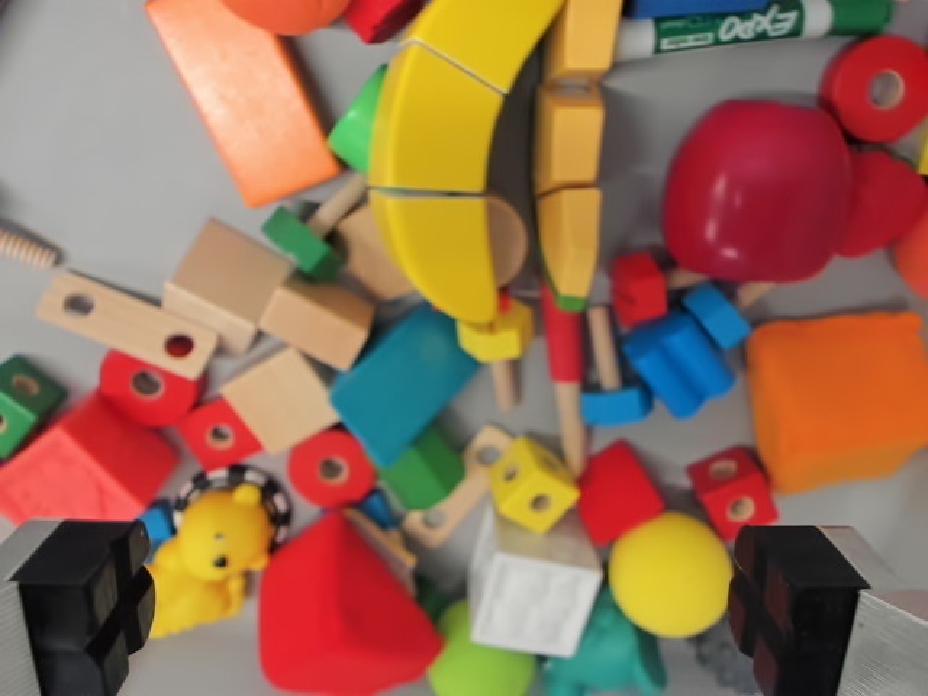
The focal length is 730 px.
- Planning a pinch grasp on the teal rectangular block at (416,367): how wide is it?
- Best guess: 4.7 centimetres.
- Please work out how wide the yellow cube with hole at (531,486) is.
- Around 4.4 centimetres, I'd say.
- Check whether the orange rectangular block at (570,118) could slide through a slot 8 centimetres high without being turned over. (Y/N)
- Y
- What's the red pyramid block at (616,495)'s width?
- Around 4.1 centimetres across.
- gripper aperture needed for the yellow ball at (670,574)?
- It measures about 6.0 centimetres.
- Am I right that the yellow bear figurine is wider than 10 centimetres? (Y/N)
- N
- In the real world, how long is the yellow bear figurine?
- 9.1 centimetres, roughly.
